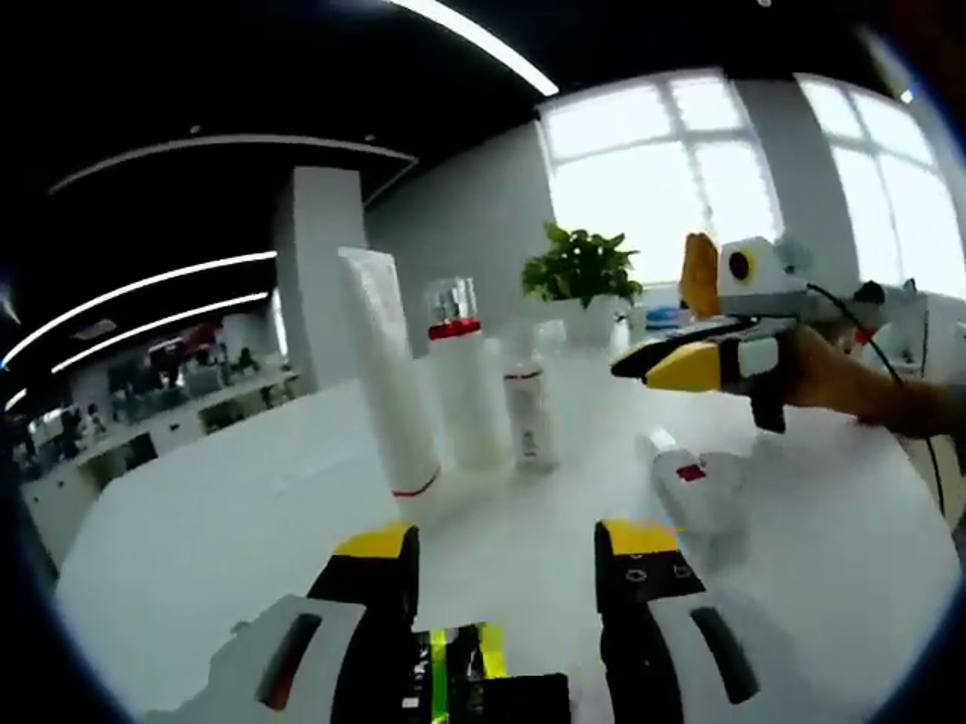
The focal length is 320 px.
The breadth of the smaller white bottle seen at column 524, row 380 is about three centimetres.
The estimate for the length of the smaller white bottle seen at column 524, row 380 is twelve centimetres.
